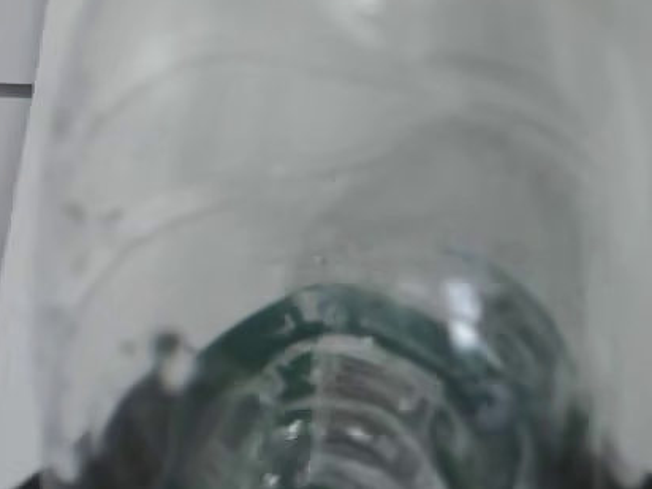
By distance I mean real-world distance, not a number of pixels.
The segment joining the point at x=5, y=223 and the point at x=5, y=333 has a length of 62 millimetres.
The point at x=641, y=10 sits 213 millimetres from the camera.
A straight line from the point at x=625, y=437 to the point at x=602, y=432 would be 6 millimetres long.
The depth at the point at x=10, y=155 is 429 millimetres.
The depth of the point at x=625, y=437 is 230 millimetres.
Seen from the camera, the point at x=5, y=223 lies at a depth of 450 millimetres.
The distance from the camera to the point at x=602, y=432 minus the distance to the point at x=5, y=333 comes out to -219 millimetres.
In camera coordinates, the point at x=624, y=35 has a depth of 218 millimetres.
